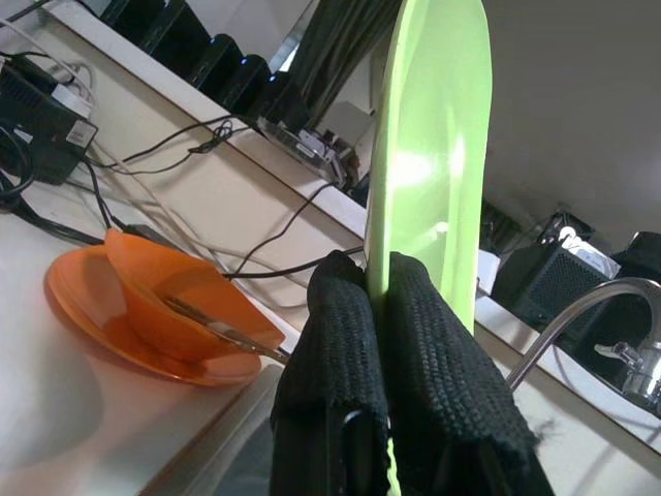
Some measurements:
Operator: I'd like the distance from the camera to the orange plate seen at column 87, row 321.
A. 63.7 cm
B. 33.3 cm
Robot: B. 33.3 cm
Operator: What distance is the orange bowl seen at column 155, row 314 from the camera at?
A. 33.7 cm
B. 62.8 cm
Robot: A. 33.7 cm
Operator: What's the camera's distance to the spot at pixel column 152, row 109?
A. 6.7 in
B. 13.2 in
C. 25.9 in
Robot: C. 25.9 in
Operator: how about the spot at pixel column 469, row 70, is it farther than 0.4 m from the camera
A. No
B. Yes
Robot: A. No
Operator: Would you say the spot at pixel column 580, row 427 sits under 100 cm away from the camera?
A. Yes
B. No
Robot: A. Yes
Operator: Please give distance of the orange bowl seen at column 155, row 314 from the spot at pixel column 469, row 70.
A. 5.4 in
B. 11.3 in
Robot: B. 11.3 in
